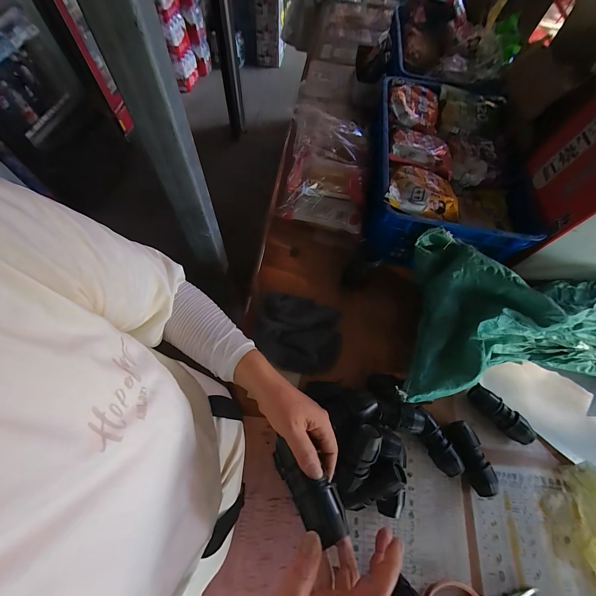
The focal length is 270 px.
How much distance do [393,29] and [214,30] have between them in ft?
2.970

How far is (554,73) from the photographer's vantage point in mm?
645

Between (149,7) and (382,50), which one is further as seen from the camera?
(382,50)

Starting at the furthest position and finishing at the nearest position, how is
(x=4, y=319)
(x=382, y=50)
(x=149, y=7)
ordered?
(x=382, y=50)
(x=149, y=7)
(x=4, y=319)

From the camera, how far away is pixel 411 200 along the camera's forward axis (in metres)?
0.564

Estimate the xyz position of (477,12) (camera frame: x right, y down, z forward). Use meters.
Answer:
(0.589, -0.938, 0.899)

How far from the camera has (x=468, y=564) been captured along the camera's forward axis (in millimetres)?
438

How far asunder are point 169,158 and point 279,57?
1.345m

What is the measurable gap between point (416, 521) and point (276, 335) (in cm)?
40.1

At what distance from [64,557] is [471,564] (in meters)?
0.569

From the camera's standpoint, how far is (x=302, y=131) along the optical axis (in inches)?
31.00

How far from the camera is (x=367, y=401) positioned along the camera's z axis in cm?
43.0

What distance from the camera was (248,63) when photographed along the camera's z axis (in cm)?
148.4

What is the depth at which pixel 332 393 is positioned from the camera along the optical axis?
0.462 m

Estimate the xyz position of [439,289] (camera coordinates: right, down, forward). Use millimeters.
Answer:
(286, -18, 550)

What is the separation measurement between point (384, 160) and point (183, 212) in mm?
434

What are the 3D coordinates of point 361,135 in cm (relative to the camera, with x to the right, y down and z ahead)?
(17.1, -43.9, 73.9)

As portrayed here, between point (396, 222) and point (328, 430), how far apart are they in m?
0.429

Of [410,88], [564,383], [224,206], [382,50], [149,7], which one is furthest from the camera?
[224,206]

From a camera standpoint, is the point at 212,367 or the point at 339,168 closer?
the point at 212,367

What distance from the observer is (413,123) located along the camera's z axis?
678 millimetres

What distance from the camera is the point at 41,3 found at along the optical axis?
1.262 metres

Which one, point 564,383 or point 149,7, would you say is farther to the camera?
point 564,383
